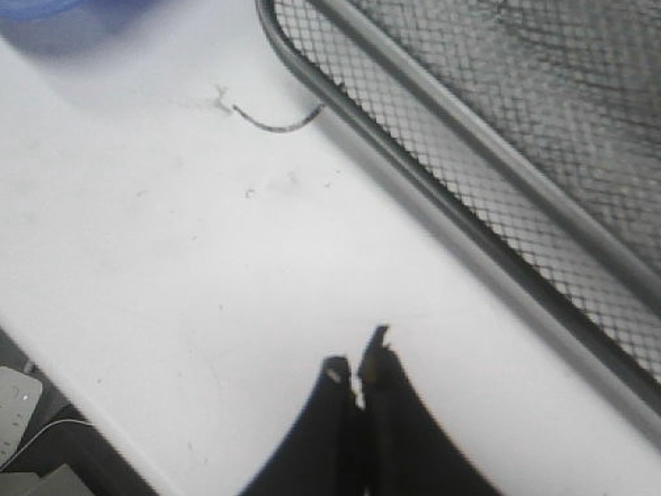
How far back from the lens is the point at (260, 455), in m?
0.220 m.

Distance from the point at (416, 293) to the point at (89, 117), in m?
0.136 m.

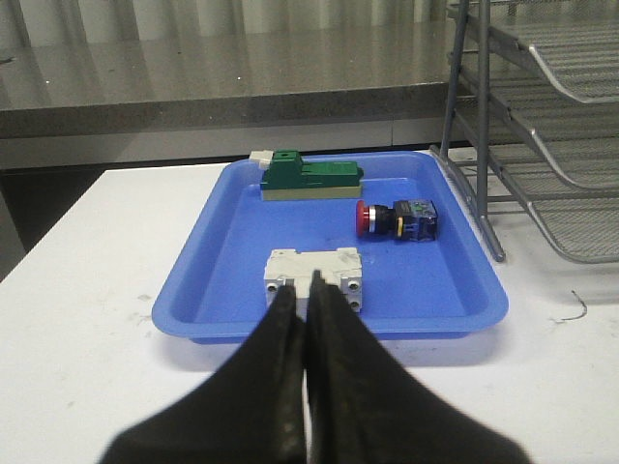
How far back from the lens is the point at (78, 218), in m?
0.567 m.

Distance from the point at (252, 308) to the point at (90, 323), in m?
0.134 m.

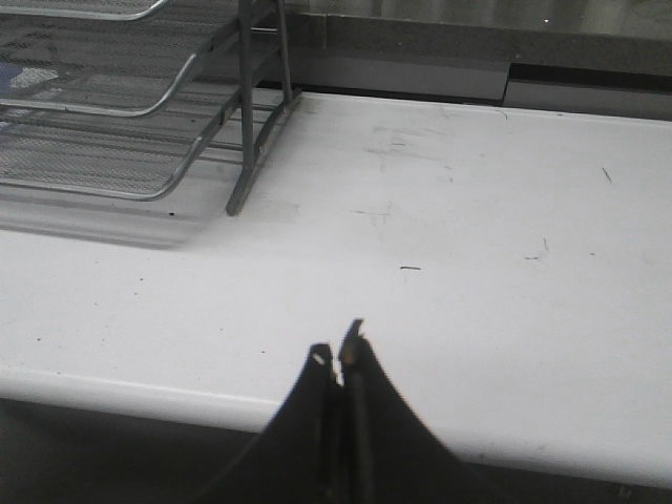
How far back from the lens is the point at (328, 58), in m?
0.637 m.

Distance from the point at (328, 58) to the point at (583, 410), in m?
0.493 m.

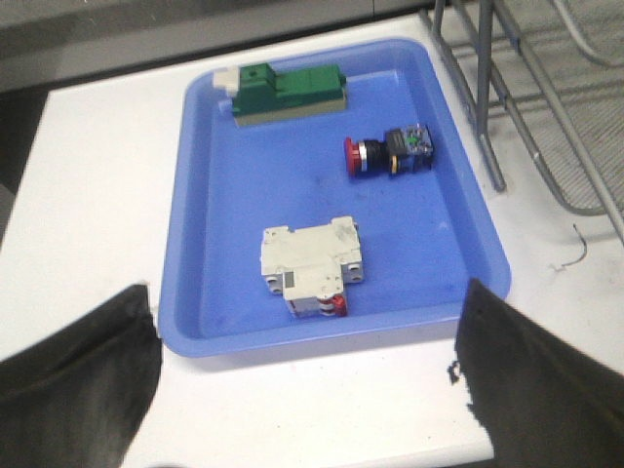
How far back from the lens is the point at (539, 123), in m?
0.449 m.

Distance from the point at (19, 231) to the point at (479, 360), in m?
0.498 m.

